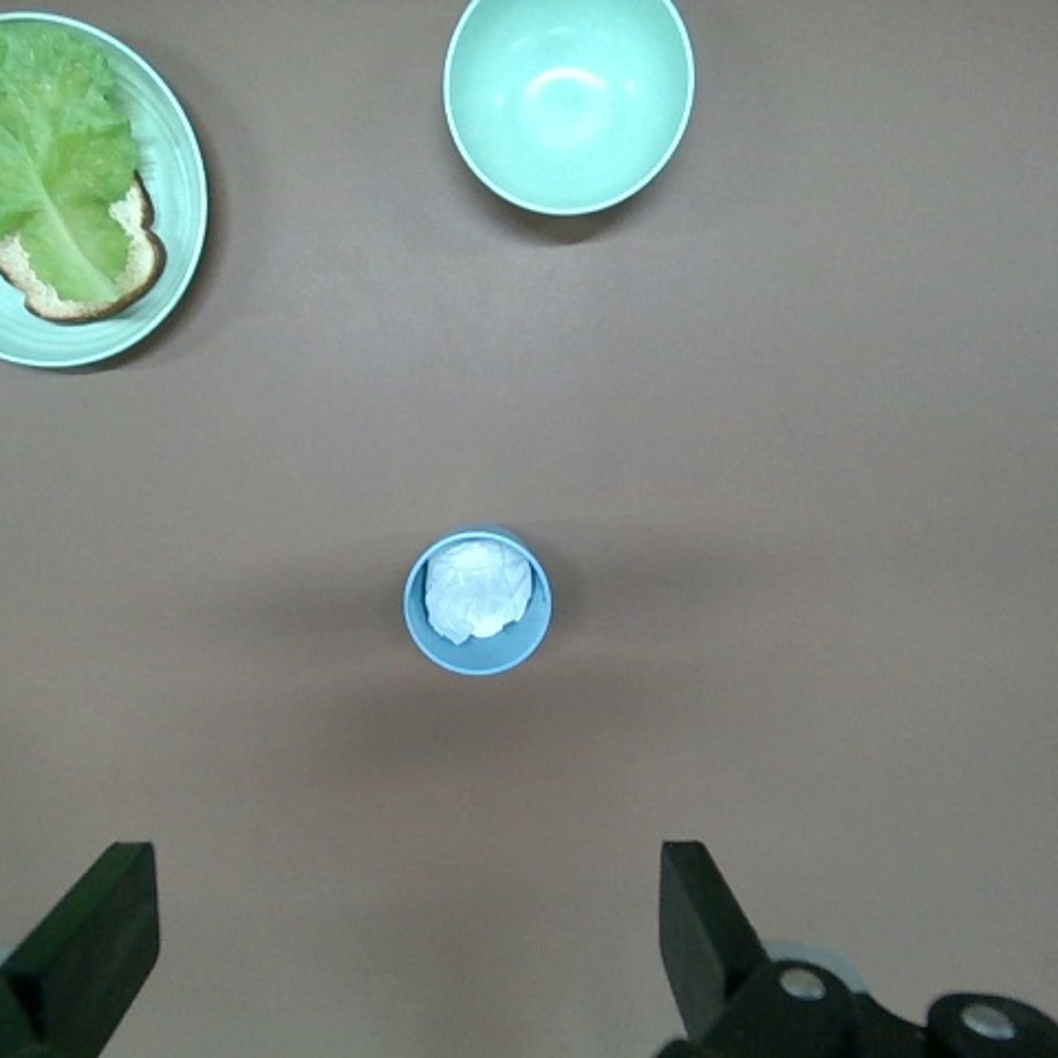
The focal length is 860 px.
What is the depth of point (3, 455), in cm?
55.4
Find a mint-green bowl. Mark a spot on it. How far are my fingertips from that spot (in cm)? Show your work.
Where the fingertips would meet: pixel (411, 861), depth ≈ 16.4 cm
Mint-green bowl: pixel (569, 98), depth ≈ 50.2 cm
Forward = object depth − fingertip depth = 50.2 − 16.4 = 33.8 cm
Right of the fingertips ≈ 7.2 cm
Down from the fingertips ≈ -32.2 cm
Distance = √(forward² + right² + down²) = √(33.8² + 7.2² + (-32.2)²) = 47.2 cm
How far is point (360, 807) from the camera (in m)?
0.590
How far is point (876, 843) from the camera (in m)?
0.585
